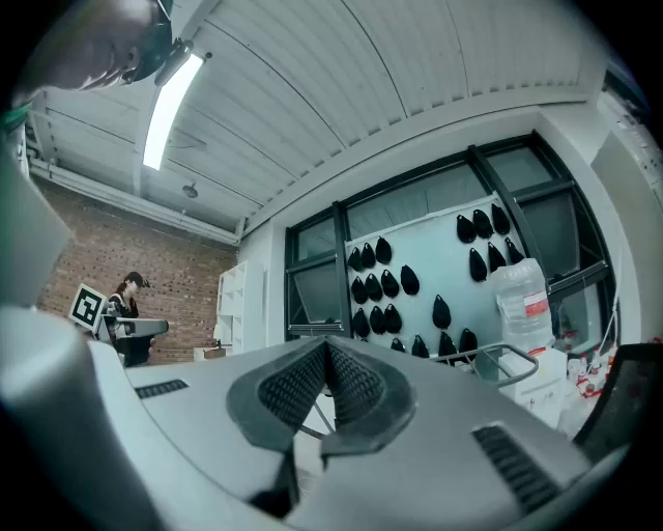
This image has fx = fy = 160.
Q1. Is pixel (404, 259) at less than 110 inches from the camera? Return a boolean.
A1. true

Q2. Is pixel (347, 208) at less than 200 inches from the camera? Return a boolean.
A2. true

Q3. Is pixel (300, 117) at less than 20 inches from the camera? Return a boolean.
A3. false

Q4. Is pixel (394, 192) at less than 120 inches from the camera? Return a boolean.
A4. true

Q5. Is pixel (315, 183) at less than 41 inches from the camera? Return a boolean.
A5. false

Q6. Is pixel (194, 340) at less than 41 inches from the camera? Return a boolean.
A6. false

